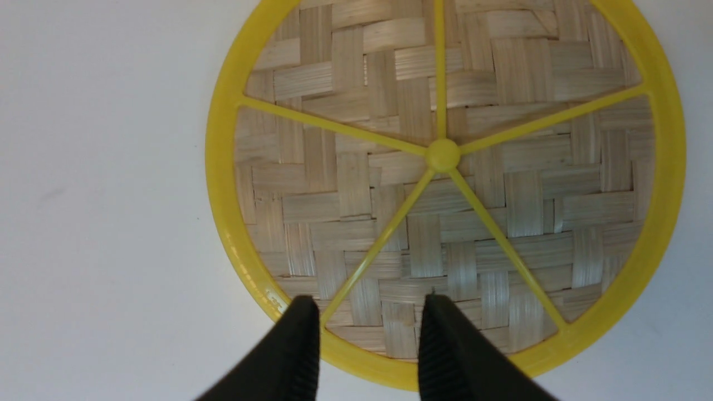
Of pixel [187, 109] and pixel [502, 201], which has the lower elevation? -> It's pixel [187, 109].
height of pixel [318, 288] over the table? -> Its height is 1.9 cm.
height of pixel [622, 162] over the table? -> It's 1.8 cm up.
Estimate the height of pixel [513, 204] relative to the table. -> It's 2.7 cm up.
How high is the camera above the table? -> It's 24.7 cm up.
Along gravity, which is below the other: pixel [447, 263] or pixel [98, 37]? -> Pixel [98, 37] is lower.
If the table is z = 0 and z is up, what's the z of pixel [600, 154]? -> Its height is 2.0 cm.
